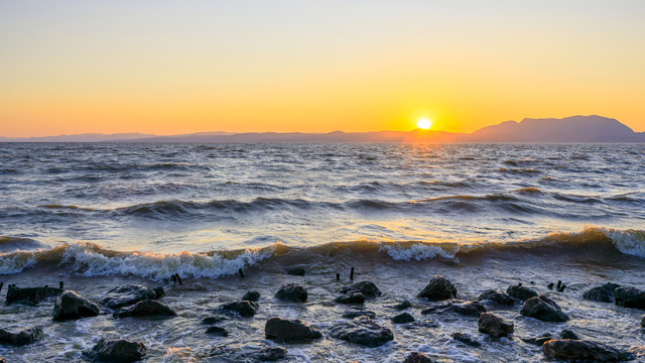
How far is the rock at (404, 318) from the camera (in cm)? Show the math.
Edges: (391, 320), (413, 316)
Real span: about 35.1 cm
Span in the image = sqrt((413 - 391)^2 + (320 - 316)^2) = 22 px
Focal length: about 420 px
Depth = focal length * real span / span in the image = 420 * 35.1 / 22 = 670.1 cm
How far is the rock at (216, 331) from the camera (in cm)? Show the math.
Edges: (205, 330), (228, 333)
Real span: about 34.1 cm
Span in the image = sqrt((228 - 205)^2 + (333 - 330)^2) = 23 px
Depth = focal length * real span / span in the image = 420 * 34.1 / 23 = 622.7 cm
